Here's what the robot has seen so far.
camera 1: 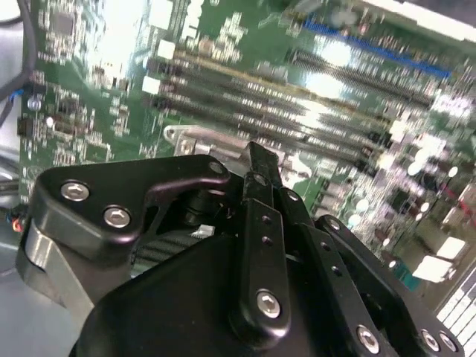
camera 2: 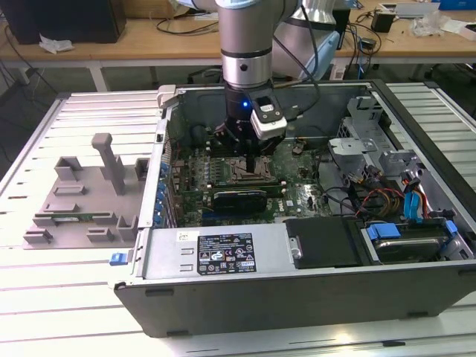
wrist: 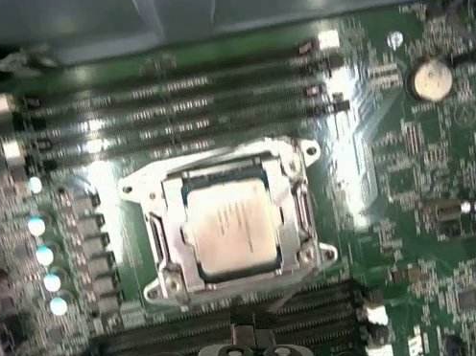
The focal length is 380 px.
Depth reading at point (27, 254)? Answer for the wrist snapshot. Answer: Point (27, 254) sits about 7.4 in away.
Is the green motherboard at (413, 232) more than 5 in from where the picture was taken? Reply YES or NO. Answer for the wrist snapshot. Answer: YES
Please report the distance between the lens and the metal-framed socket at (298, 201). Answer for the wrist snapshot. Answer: Roughly 7.7 in.
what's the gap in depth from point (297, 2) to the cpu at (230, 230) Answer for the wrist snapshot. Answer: The cpu at (230, 230) is 1.0 in farther back.
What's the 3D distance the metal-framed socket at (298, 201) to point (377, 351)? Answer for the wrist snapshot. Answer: Around 4.0 in, point to point.
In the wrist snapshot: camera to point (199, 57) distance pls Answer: Maybe 7.3 in.
